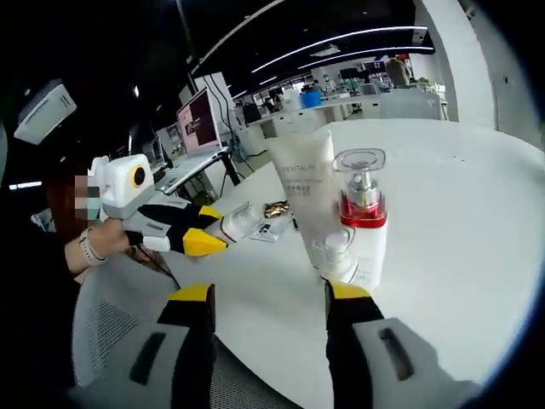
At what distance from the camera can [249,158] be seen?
12.467 feet

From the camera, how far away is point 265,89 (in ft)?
14.377

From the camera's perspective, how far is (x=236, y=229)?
0.622ft

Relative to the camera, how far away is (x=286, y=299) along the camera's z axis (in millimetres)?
214

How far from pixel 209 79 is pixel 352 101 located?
313.8 centimetres

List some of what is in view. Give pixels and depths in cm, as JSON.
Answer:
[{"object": "tube", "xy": [305, 198], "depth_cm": 15.0}]

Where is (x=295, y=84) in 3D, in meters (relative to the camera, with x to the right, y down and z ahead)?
(0.699, -3.483, 4.373)

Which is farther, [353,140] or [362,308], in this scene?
[353,140]

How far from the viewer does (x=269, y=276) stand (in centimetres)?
25.7

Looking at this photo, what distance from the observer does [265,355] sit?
0.152 metres

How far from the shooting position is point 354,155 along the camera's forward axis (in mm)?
116

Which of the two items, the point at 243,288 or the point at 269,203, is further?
the point at 269,203

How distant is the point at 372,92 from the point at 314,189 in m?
3.437

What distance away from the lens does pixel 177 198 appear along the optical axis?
23.2cm

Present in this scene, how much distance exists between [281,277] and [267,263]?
4.0cm

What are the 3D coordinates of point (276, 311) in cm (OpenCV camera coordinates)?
(0.7, 13.9, 20.3)

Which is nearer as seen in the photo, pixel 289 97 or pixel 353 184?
pixel 353 184

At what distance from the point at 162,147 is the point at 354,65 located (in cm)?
488.9
